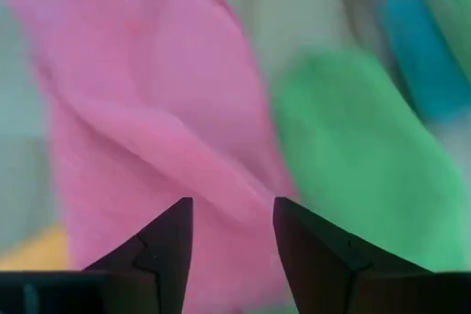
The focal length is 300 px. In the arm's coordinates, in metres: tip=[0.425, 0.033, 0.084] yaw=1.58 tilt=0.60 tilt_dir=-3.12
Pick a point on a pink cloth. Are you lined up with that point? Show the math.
Pink cloth: at (134, 34)
Spot straight below the gripper: (228, 216)
Error right in the picture ≈ -0.070 m
Error up in the picture ≈ 0.139 m
Picture right, in the arm's axes = (cos(yaw), sin(yaw)) = (cos(1.58), sin(1.58)) = (-0.009, 1.000)
Picture up, in the arm's axes = (-sin(yaw), cos(yaw)) = (-1.000, -0.009)
Move = error right · picture right + error up · picture up = -0.070 · (-0.009, 1.000) + 0.139 · (-1.000, -0.009) = (-0.138, -0.071) m
New position = tip + move = (0.425, 0.033) + (-0.138, -0.071) = (0.287, -0.038) m
Length of the move = √((-0.138)² + (-0.071)²) = 0.155 m
Lined up (within 0.02 m)? 0.155 ≥ 0.02, so no
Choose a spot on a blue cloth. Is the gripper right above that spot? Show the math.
Blue cloth: at (440, 87)
Spot straight below the gripper: (228, 216)
Error right in the picture ≈ 0.133 m
Error up in the picture ≈ 0.078 m
Picture right, in the arm's axes = (cos(yaw), sin(yaw)) = (cos(1.58), sin(1.58)) = (-0.009, 1.000)
Picture up, in the arm's axes = (-sin(yaw), cos(yaw)) = (-1.000, -0.009)
Move = error right · picture right + error up · picture up = 0.133 · (-0.009, 1.000) + 0.078 · (-1.000, -0.009) = (-0.079, 0.132) m
New position = tip + move = (0.425, 0.033) + (-0.079, 0.132) = (0.346, 0.165) m
Length of the move = √((-0.079)² + 0.132²) = 0.154 m
Lined up (within 0.02 m)? 0.154 ≥ 0.02, so no
